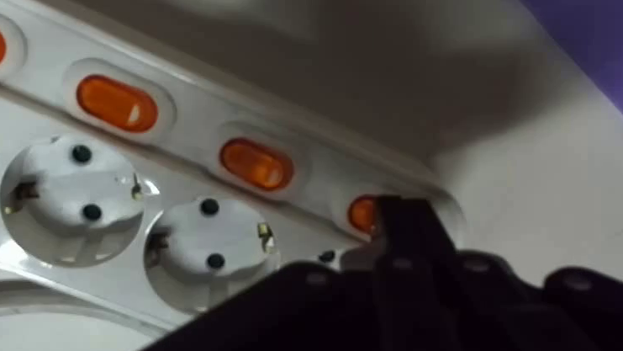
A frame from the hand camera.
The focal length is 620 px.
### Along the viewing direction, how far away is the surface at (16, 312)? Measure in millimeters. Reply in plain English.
210 mm from the camera.

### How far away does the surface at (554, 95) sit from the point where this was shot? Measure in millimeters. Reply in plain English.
The surface at (554, 95) sits about 215 mm away.

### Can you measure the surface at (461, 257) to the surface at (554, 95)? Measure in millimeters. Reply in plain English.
~107 mm

